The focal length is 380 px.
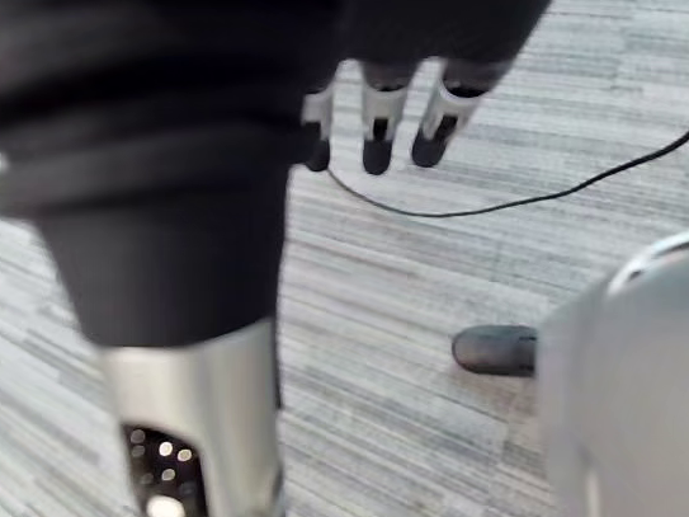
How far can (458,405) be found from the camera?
1.653ft

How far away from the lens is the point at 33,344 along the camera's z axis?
72.2 cm

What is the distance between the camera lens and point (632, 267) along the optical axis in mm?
215

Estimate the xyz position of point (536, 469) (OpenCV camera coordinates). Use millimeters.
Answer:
(224, 248, 469)

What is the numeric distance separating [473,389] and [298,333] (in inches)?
9.81

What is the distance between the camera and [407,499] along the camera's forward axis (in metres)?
0.50

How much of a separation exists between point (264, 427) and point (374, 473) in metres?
0.54

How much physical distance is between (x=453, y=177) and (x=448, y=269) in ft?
0.45

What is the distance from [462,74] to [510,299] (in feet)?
1.55

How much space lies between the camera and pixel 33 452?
0.68m

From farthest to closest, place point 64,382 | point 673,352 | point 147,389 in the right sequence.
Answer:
1. point 64,382
2. point 673,352
3. point 147,389

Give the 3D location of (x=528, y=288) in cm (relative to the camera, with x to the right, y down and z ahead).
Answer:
(23.6, 3.9, 51.4)

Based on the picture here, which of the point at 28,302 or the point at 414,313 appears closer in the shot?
the point at 414,313

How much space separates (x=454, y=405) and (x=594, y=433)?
32.3cm

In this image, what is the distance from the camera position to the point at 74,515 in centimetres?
62.3

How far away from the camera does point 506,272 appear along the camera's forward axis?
524mm

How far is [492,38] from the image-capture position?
70mm

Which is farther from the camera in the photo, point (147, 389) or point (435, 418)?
point (435, 418)

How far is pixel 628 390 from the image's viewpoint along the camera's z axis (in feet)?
0.57

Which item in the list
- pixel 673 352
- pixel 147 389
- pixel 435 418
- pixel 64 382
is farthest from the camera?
pixel 64 382

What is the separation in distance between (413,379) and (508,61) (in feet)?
1.58

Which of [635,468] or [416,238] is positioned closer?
[635,468]

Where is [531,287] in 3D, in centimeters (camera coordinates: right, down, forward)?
(23.9, 3.8, 51.4)
